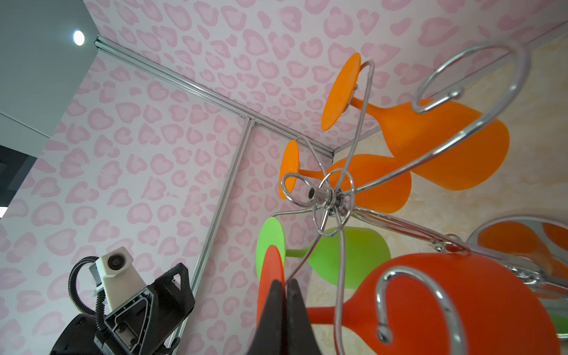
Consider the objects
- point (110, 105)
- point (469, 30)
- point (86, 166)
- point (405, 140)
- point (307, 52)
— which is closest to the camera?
point (405, 140)

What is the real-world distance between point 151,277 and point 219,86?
0.660m

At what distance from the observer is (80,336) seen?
0.273m

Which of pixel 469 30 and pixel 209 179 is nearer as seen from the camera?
pixel 469 30

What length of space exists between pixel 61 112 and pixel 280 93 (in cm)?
69.8

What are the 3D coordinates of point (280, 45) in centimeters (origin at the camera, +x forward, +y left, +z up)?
(52.4, 0.4, 32.9)

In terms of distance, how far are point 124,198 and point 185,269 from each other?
1.836ft

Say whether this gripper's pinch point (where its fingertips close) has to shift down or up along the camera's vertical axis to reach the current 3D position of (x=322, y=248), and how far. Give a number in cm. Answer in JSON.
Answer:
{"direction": "down", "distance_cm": 3.4}

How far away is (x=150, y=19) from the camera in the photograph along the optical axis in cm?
56.9

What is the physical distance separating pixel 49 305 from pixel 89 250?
0.150 m

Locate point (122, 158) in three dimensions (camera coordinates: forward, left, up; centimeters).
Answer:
(66.9, 54.0, 6.5)

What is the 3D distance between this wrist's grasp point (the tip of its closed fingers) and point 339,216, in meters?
0.085

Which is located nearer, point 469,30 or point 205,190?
point 469,30

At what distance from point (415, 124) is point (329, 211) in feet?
0.404

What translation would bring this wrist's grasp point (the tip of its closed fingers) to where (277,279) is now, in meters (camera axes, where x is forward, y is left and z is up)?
(0.002, 0.001, 0.005)

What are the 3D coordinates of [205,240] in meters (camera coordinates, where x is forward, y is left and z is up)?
(0.696, 0.268, -0.203)

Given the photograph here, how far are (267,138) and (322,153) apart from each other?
0.265 m

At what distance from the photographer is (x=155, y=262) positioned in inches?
25.83

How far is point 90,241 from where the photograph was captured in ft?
1.998

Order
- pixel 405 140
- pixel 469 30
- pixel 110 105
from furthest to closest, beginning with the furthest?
1. pixel 110 105
2. pixel 469 30
3. pixel 405 140

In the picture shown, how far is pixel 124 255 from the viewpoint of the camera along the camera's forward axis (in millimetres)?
286

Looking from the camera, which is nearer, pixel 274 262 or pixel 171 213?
pixel 274 262

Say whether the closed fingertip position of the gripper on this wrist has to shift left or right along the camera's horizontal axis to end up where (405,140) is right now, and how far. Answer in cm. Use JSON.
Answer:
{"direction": "right", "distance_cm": 13.0}

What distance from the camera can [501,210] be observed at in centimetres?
31.3

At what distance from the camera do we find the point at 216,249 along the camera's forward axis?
724 millimetres

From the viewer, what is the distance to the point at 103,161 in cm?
65.1

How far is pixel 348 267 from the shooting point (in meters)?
0.252
